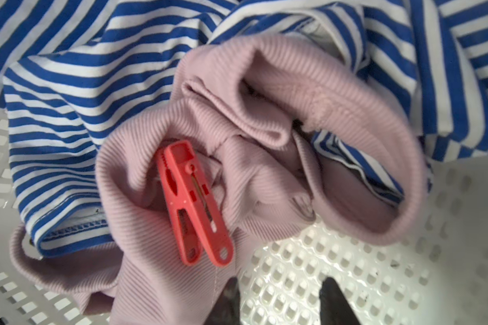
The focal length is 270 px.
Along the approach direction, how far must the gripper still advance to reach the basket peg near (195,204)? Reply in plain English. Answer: The basket peg near (195,204) lies ahead of the gripper tips, along the gripper axis, by 2.4 centimeters.
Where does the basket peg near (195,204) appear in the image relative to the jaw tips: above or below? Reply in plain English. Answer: The basket peg near (195,204) appears above the jaw tips in the image.
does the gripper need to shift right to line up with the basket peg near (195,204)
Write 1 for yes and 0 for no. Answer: 0
